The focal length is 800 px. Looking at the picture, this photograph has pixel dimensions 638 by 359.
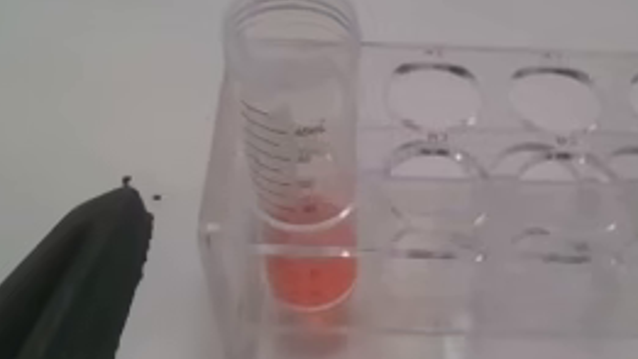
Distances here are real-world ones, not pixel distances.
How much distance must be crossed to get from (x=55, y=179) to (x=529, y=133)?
176 millimetres

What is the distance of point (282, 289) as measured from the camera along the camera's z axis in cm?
24.1

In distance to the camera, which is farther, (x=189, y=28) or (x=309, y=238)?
(x=189, y=28)

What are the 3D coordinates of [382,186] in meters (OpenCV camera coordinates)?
(0.018, 0.002, 0.218)

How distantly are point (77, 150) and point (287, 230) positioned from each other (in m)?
0.128

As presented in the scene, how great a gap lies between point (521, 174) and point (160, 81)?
0.173 metres

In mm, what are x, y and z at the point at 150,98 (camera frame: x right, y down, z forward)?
(-67, -32, 332)

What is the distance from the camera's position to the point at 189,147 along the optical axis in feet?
1.032

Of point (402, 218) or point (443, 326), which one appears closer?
point (402, 218)

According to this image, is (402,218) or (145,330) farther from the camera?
(145,330)

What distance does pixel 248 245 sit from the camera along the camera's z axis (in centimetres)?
22.1

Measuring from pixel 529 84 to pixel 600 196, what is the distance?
47mm

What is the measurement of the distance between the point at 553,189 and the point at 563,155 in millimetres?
14

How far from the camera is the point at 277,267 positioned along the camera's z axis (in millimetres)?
230

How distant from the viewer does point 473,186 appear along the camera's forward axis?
0.216m

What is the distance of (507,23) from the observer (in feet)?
1.183

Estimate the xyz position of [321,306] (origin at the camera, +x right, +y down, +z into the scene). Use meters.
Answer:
(0.001, 0.040, 0.245)

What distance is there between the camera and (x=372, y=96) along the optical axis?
0.236m

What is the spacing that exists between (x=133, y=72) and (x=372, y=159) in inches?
6.05

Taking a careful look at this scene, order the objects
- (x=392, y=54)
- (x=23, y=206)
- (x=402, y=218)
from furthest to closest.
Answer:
(x=23, y=206) > (x=392, y=54) > (x=402, y=218)

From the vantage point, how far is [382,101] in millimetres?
236

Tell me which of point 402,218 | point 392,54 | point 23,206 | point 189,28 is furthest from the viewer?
point 189,28

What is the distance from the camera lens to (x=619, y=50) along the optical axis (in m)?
0.350
